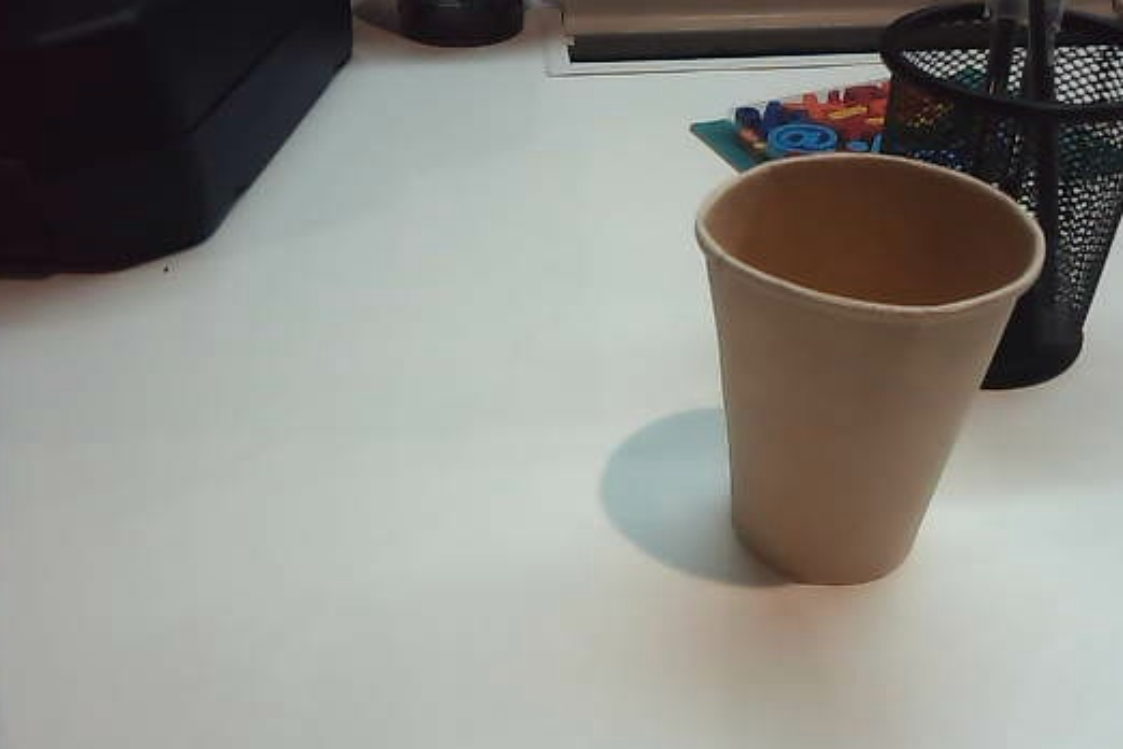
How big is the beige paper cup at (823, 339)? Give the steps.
True size ≈ 10.5 cm
Edges: (736, 527), (907, 161)
Size in pixels = √((907 - 736)² + (527 - 161)²) = 404 px
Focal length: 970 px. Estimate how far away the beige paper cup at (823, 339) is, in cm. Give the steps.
Distance from the camera = focal length × true size / size in pixels = 970 × 10.5 / 404 = 25.2 cm
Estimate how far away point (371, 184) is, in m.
0.438
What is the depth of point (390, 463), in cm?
29.5
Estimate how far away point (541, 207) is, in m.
0.422
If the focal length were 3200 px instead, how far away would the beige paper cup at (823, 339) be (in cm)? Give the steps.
Distance from the camera = focal length × true size / size in pixels = 3200 × 10.5 / 404 = 83.2 cm
